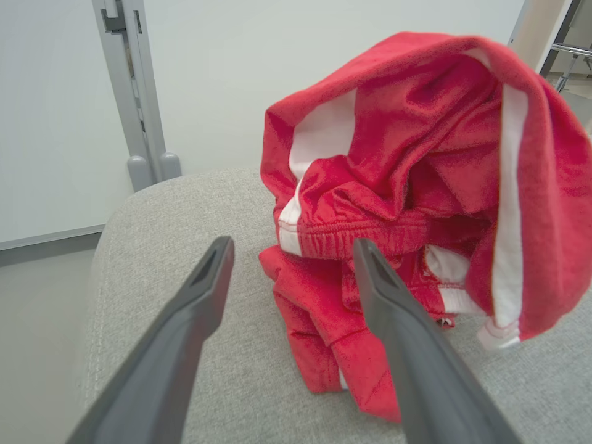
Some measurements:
[request] checking depth order, point (122, 40) or point (244, 235) nearer the camera?
[reply] point (244, 235)
[request] need distance point (244, 235) to the clothing at pixel (412, 185)
Use cm. Roughly is fine.
[reply] 16 cm
[request] Depth of the clothing at pixel (412, 185) from the viewer? Use cm. Roughly is fine.
[reply] 14 cm
[request] Distance from camera: which is greater, point (522, 423) or point (495, 97)?
[reply] point (522, 423)
[request] How far is point (483, 357) from me, looking through this camera? Use cm. Roughly is fine.
[reply] 18 cm
[request] i need the depth for point (335, 61)
Use cm. Roughly is fine.
[reply] 69 cm
[request] Say the depth of point (576, 378). Use cm. Roughly is fine.
[reply] 18 cm
